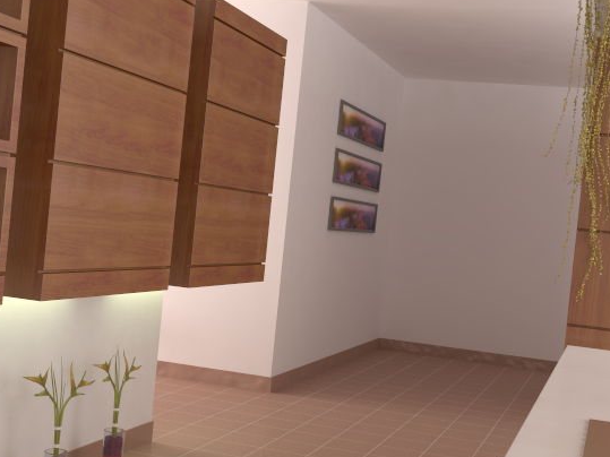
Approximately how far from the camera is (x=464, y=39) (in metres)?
7.08

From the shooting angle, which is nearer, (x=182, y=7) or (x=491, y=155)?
(x=182, y=7)

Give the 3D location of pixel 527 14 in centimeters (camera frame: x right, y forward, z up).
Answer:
(135, 610, 130)

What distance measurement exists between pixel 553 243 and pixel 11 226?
255 inches

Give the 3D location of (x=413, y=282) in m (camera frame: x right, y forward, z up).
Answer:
(0.99, 9.16, -0.49)

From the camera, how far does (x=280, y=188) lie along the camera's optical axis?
6395mm

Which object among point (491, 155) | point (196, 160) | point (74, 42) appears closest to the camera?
point (74, 42)

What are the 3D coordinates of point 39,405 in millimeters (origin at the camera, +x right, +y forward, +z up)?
(-1011, 3811, -674)

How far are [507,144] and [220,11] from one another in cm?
524

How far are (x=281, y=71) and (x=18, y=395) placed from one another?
6.84 ft

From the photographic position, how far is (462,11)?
20.4 ft

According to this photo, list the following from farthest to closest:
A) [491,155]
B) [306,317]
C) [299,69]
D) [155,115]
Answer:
[491,155] → [306,317] → [299,69] → [155,115]

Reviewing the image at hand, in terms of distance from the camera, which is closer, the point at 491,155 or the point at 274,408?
the point at 274,408

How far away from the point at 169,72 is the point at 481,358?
5860mm

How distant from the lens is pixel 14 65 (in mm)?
2847

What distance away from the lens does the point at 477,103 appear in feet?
29.6

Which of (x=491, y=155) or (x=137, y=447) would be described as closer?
(x=137, y=447)

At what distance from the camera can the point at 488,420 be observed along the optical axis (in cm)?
618

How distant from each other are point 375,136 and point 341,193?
98 cm

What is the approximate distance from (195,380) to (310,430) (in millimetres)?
1385

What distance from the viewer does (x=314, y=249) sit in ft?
23.0

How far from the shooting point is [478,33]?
6.83 metres

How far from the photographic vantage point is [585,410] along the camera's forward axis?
81.0 inches
